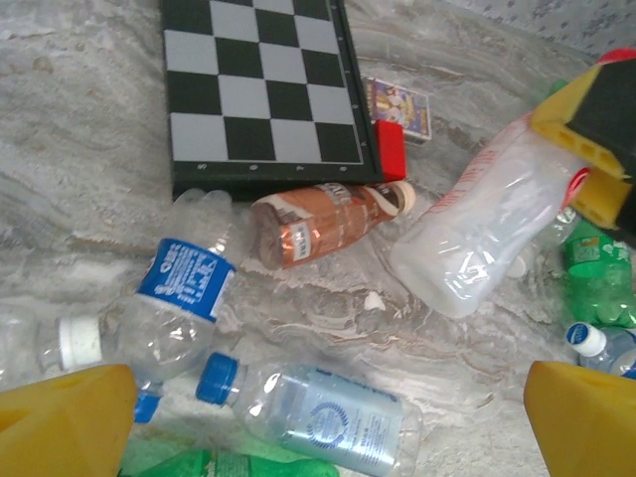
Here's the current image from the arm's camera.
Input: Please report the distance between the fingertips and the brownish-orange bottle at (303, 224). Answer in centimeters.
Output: about 20.0 cm
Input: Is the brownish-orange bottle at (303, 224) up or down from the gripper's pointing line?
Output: down
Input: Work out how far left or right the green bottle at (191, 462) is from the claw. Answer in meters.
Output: 0.082 m to the left
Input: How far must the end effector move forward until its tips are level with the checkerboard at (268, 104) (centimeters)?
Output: about 28.1 cm
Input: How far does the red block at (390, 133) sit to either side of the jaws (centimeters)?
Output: 6.2 cm to the right
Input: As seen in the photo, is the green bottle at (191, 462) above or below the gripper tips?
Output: below
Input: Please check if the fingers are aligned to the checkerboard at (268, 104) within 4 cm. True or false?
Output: false
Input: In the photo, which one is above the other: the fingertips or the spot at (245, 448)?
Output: the fingertips
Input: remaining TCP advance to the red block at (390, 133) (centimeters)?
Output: about 33.0 cm
